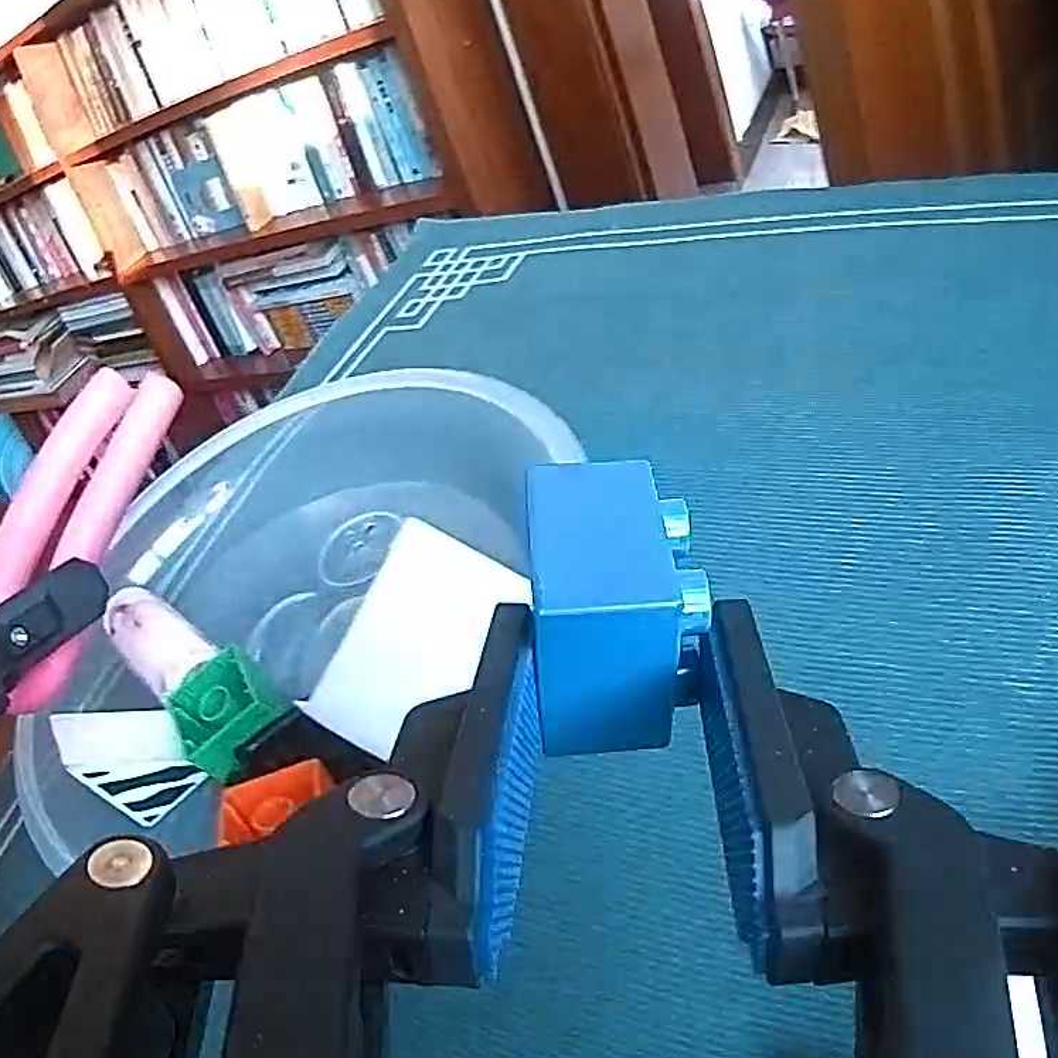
Operator: If the wrist turned the camera away from the green brick at (x=224, y=710), would it be turning left or right?
Robot: Right.
Operator: Sorting the green brick at (x=224, y=710) and the blue brick at (x=606, y=625) by pixel x in descending order, which comes first, the blue brick at (x=606, y=625) or the green brick at (x=224, y=710)?
Robot: The blue brick.
Operator: Is `depth(the green brick at (x=224, y=710)) - depth(the blue brick at (x=606, y=625))` positive or negative?
Robot: Positive.
